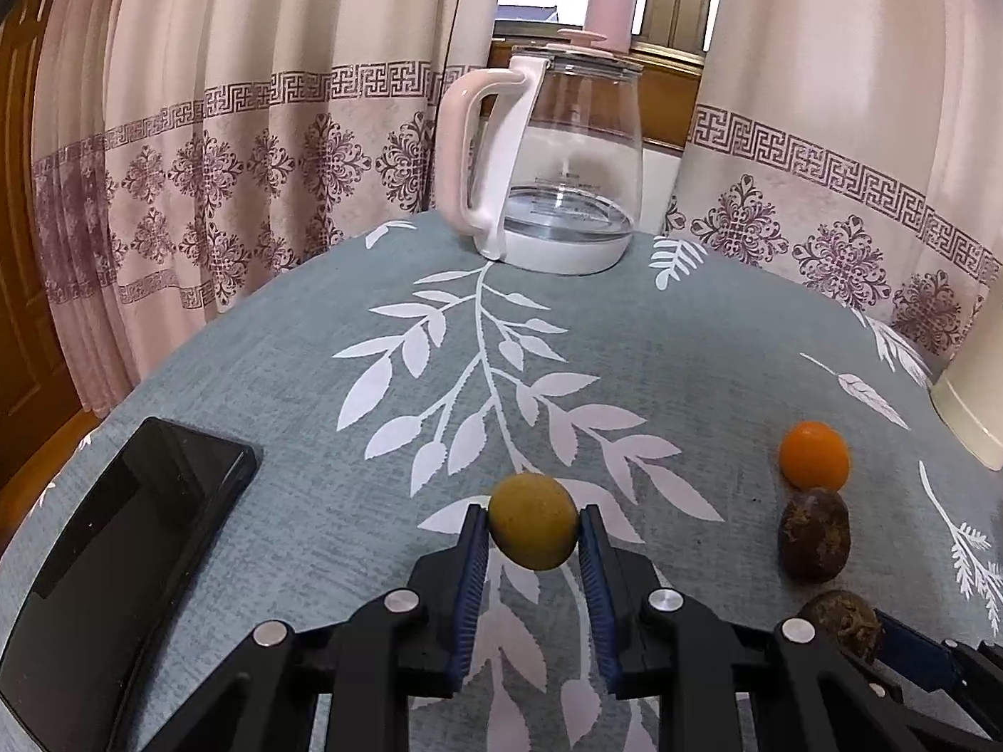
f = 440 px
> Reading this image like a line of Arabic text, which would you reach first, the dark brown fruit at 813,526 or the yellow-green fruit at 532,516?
the dark brown fruit
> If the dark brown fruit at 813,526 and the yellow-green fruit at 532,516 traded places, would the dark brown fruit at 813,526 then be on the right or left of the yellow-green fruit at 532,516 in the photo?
left
